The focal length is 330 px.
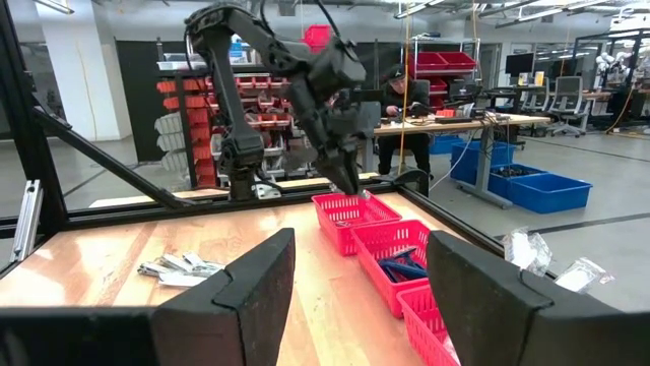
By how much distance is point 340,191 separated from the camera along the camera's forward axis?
1.898 feet

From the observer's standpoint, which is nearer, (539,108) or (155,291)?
(155,291)

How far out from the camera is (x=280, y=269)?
0.275 feet

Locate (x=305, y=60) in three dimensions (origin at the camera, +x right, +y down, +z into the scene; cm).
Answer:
(-3.4, -19.1, 50.5)

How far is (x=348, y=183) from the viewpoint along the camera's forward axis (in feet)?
1.771

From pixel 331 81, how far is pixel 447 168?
3.417 metres

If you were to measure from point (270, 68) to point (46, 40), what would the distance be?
5.495 meters

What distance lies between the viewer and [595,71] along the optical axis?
194.75 inches

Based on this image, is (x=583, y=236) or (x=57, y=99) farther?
(x=57, y=99)

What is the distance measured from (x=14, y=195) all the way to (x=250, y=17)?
3747 millimetres

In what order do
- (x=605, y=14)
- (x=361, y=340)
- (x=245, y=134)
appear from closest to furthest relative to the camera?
1. (x=361, y=340)
2. (x=245, y=134)
3. (x=605, y=14)

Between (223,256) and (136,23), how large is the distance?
5.167 meters

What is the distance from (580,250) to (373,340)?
2.347m

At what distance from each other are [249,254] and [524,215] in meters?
3.058

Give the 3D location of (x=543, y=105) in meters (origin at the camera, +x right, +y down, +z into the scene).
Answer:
(3.360, -1.229, 5.036)

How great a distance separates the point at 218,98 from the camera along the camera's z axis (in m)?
0.679

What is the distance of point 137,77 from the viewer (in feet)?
11.449

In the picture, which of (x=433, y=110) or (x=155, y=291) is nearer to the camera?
(x=155, y=291)

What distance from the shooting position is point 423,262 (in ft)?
1.567

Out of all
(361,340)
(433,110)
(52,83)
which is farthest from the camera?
(52,83)

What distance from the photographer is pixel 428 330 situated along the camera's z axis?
0.964ft

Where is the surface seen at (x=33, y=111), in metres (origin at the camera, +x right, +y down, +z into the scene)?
(-0.513, -0.128, 0.566)

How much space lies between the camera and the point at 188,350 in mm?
41

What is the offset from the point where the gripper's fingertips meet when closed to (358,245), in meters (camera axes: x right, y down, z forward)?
(0.033, 0.068, 0.357)

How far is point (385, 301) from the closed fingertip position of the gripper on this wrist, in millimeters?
322

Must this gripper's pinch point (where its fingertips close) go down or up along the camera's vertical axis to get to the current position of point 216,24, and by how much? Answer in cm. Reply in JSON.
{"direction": "up", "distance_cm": 32.4}

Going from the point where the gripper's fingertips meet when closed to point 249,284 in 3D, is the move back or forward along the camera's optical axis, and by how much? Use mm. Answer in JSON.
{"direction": "back", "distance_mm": 43}
